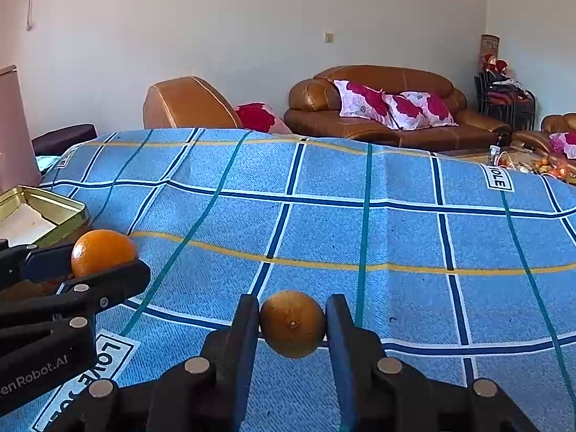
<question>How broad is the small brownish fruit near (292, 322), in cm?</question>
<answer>2.6 centimeters</answer>
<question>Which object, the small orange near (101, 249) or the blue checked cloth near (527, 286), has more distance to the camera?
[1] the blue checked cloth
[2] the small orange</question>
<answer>1</answer>
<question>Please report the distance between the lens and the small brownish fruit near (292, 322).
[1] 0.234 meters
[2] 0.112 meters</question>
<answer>2</answer>
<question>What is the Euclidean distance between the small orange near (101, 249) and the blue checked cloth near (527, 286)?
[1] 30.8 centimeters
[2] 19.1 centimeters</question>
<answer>1</answer>
